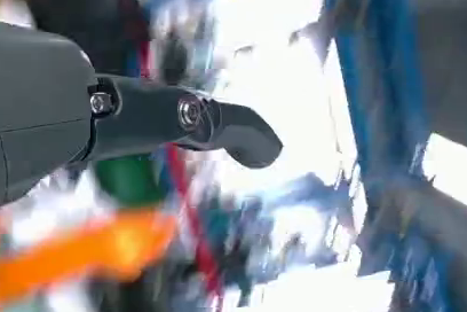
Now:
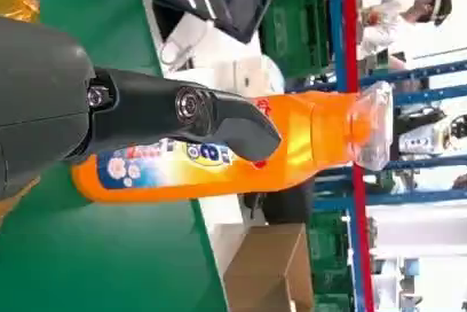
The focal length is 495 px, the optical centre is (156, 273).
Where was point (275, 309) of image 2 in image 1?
out of view
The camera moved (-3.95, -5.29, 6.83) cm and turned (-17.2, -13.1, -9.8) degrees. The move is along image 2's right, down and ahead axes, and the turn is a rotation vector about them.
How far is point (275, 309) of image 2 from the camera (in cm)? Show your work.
Match in image 1: out of view, so can't triangulate
Estimated depth: about 88.0 cm
